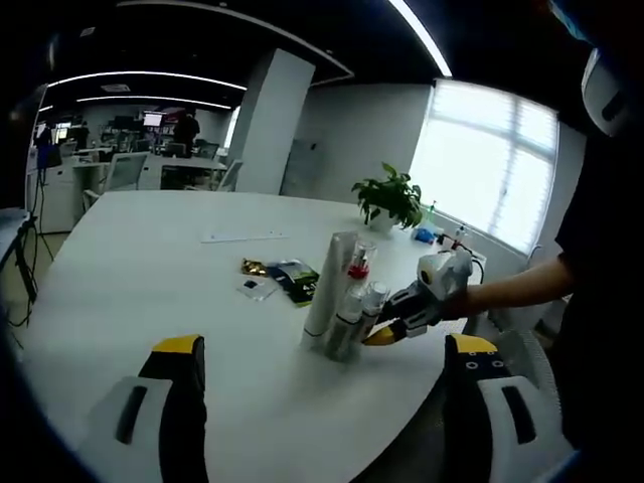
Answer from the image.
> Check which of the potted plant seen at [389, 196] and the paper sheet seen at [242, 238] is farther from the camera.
Farther: the potted plant
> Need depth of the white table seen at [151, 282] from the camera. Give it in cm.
It's roughly 29.5cm from the lens.
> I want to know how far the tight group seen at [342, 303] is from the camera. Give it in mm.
That's 261mm.
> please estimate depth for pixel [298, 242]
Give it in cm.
Approximately 67.4cm.
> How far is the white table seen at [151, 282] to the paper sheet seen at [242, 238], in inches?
roughly 12.2in
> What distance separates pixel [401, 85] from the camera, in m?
2.298m, roughly.
